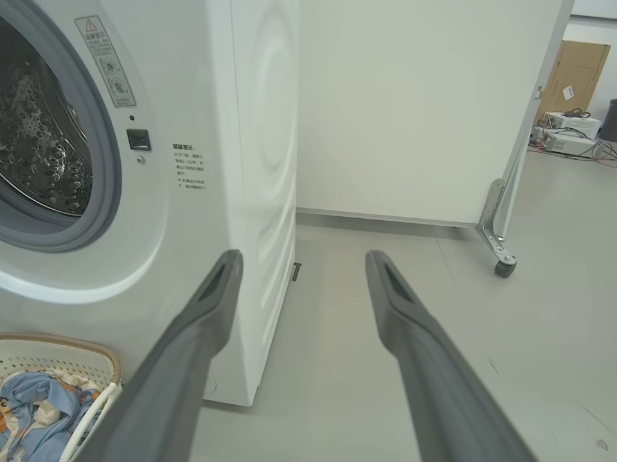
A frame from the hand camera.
Give me the range from the camera to the basket at [40, 347]. Report lengths in centimetres. 44.9
how far is it the cardboard box at [571, 77] to the basket at [40, 347]
Report lengths in centimetres. 434.6
I'd like the distance from the camera to pixel [365, 126]. Report lengths in centimetres. 91.3
What is the range offset of the cardboard box at [571, 77] behind pixel [266, 53] in centimetres? 279.5
If I'm looking through this camera, how far away is pixel [585, 302] in centimetres? 80.7
What's the range from the camera to pixel [146, 164] in centimetres? 31.5
How far is pixel [581, 34] from me, looking through this camera in centimetres? 304.2
